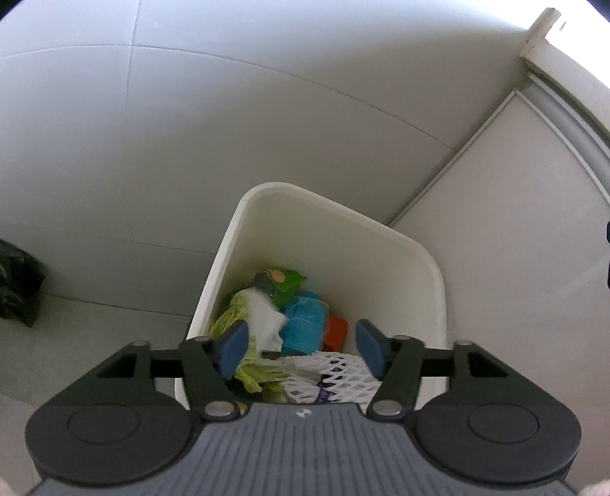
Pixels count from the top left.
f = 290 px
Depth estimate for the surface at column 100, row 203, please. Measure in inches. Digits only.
10.0
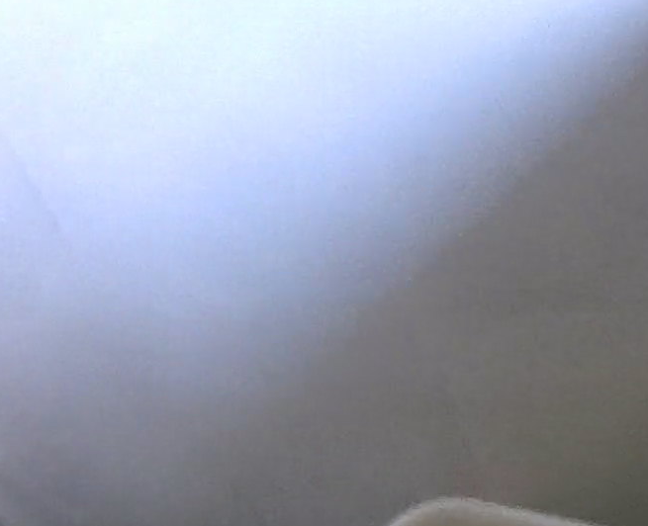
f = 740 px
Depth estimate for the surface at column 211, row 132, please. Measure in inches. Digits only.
11.4
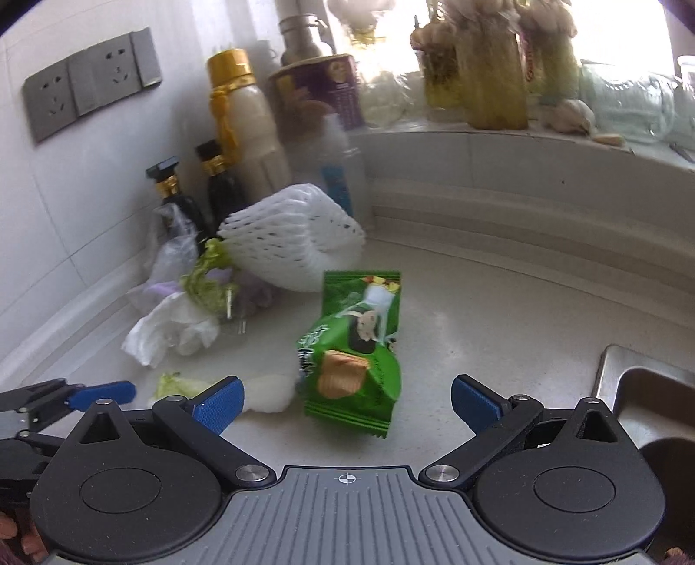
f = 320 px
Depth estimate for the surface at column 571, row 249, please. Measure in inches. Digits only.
8.4
